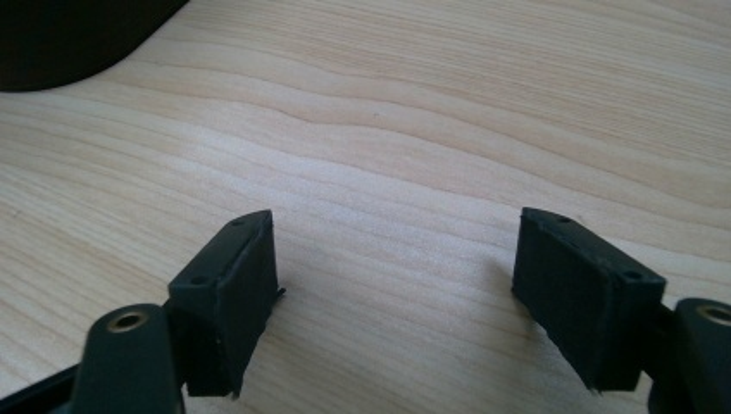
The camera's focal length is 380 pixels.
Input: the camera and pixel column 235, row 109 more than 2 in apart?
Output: yes
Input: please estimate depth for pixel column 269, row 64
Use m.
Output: 0.152 m, roughly.
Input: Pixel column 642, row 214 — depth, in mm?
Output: Roughly 117 mm.
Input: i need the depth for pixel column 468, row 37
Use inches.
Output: Close to 6.3 in.
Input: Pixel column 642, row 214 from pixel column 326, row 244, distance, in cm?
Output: Close to 9.9 cm.
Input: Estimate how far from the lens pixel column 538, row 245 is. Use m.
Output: Somewhere near 0.081 m.
